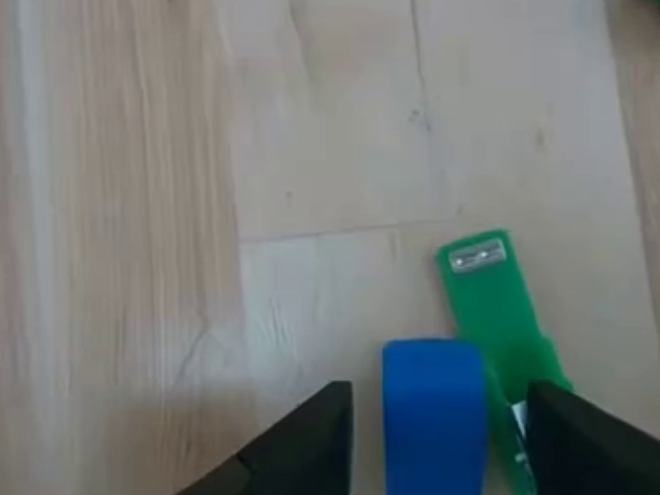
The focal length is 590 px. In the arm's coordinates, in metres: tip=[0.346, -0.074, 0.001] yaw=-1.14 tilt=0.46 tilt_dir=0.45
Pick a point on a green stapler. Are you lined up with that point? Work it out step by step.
Green stapler: pixel (501, 379)
Going straight down, the gripper lands at: (444, 405)
Offset right in the picture ≈ 0.013 m
Offset up in the picture ≈ 0.005 m
Picture right, in the arm's axes = (cos(yaw), sin(yaw)) = (cos(-1.14), sin(-1.14)) = (0.418, -0.909)
Picture up, in the arm's axes = (-sin(yaw), cos(yaw)) = (0.909, 0.418)
Move = offset right × picture right + offset up × picture up = 0.013 × (0.418, -0.909) + 0.005 × (0.909, 0.418) = (0.010, -0.010) m
Goal = tip + move = (0.346, -0.074) + (0.010, -0.010) = (0.356, -0.084) m
Length of the move = √(0.010² + (-0.010)²) = 0.014 m
Lined up (within 0.02 m)? 0.014 < 0.02, so yes
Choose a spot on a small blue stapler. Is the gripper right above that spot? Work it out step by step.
Small blue stapler: pixel (430, 437)
Going straight down, the gripper lands at: (444, 405)
Offset right in the picture ≈ -0.003 m
Offset up in the picture ≈ -0.005 m
Picture right, in the arm's axes = (cos(yaw), sin(yaw)) = (cos(-1.14), sin(-1.14)) = (0.418, -0.909)
Picture up, in the arm's axes = (-sin(yaw), cos(yaw)) = (0.909, 0.418)
Move = offset right × picture right + offset up × picture up = -0.003 × (0.418, -0.909) + (-0.005) × (0.909, 0.418) = (-0.006, 0.001) m
Goal = tip + move = (0.346, -0.074) + (-0.006, 0.001) = (0.340, -0.073) m
Length of the move = √((-0.006)² + 0.001²) = 0.006 m
Lined up (within 0.02 m)? 0.006 < 0.02, so yes
